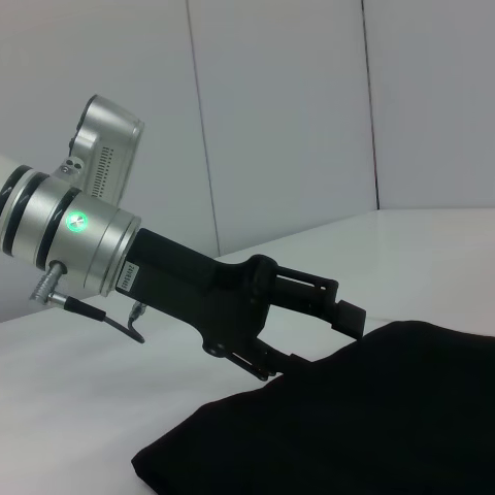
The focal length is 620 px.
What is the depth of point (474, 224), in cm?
99.0
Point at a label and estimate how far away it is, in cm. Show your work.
Pixel: (130, 270)
Endpoints: (122, 289), (132, 264)
Span in pixels = √((132 − 122)² + (289 − 264)²) = 27 px
Actual span ≈ 1.9 cm
Depth = focal length × actual span ÷ span in pixels = 620 × 1.9 ÷ 27 = 43.6 cm
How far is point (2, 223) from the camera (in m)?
0.403
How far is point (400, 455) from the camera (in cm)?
34.1
